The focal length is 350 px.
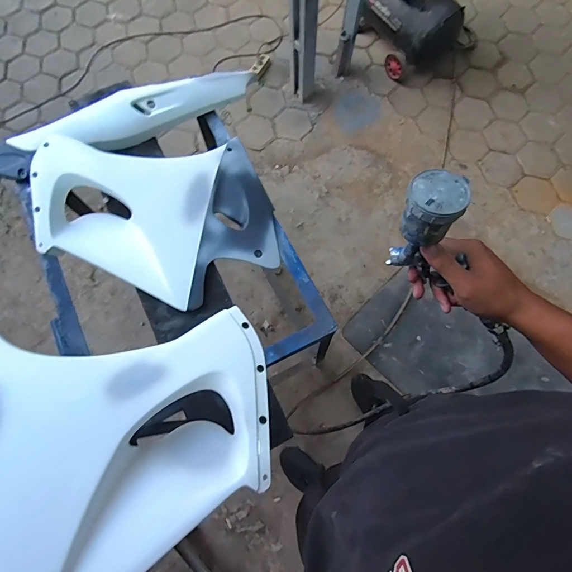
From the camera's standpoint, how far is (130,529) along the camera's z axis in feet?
1.648

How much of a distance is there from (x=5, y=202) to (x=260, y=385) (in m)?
1.826

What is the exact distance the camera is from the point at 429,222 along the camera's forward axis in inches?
14.34

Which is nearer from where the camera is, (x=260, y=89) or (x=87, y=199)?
(x=87, y=199)

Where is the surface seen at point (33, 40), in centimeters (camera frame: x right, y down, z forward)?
(-139.6, -135.6, 195.6)

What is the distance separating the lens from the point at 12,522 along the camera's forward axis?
0.448 metres

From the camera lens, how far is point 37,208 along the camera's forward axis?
80.7 cm

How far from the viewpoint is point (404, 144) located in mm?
1791

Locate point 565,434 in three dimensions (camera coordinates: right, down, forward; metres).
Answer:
(0.190, 0.101, 0.241)

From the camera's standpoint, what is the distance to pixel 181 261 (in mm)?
818

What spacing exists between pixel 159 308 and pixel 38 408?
1.107 feet

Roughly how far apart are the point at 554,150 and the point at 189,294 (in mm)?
1892

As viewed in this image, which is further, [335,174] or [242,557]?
[335,174]

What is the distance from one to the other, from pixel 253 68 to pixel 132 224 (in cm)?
143.2

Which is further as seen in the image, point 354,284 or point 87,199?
point 354,284

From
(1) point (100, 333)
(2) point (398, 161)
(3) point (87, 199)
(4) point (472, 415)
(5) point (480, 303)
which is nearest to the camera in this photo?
(4) point (472, 415)

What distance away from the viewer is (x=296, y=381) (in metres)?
1.479

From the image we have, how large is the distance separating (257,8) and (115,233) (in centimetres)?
193.6

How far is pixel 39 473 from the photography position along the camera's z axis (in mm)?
477

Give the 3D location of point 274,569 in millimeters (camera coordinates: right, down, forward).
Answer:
(-41, 1027, 1283)

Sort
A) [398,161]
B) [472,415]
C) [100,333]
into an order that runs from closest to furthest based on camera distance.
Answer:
[472,415], [100,333], [398,161]

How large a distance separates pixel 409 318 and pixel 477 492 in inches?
56.34

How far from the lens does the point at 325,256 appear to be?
166.4 centimetres
